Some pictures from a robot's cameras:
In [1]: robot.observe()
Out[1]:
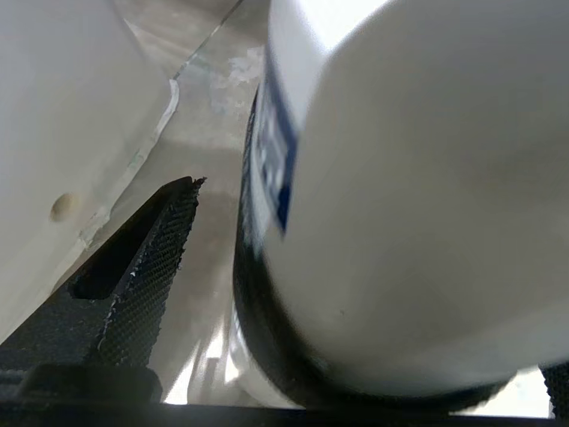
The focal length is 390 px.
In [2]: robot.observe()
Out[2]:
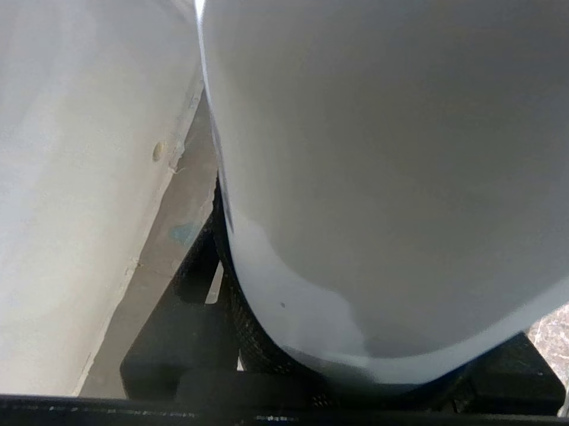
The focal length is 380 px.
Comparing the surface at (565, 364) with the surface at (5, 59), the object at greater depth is the surface at (565, 364).
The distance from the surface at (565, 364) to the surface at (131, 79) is 40 centimetres.
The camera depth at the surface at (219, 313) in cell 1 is 26 centimetres.
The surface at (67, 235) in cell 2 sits 26 centimetres from the camera.
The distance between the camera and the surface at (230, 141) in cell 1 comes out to 31 centimetres.
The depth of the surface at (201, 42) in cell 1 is 35 centimetres.
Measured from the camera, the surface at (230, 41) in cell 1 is 36 centimetres away.
